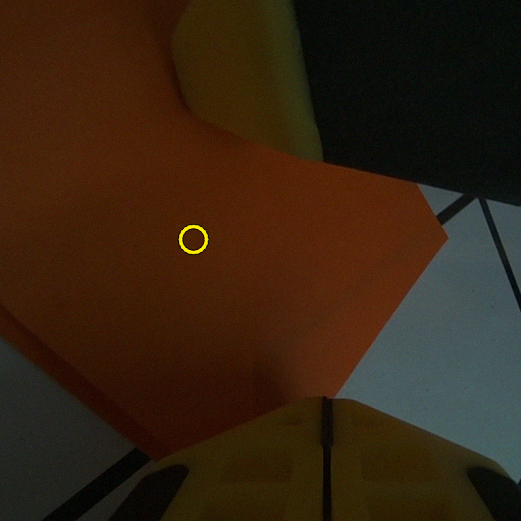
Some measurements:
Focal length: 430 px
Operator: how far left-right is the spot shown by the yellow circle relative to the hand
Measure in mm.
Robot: I'd say 28 mm left.
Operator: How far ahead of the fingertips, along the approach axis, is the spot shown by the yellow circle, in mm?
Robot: Estimated 14 mm.
